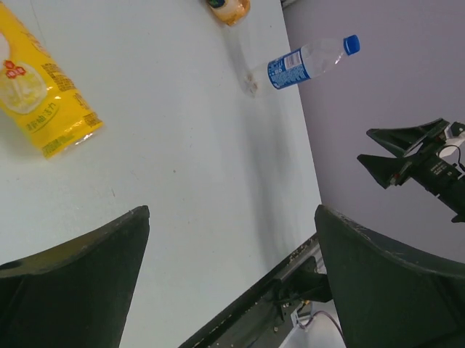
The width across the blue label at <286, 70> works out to 2.9 inches.
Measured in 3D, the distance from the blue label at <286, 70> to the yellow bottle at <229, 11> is 6.2 inches.
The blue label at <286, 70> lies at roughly 22.1 inches from the camera.
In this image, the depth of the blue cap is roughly 19.1 inches.
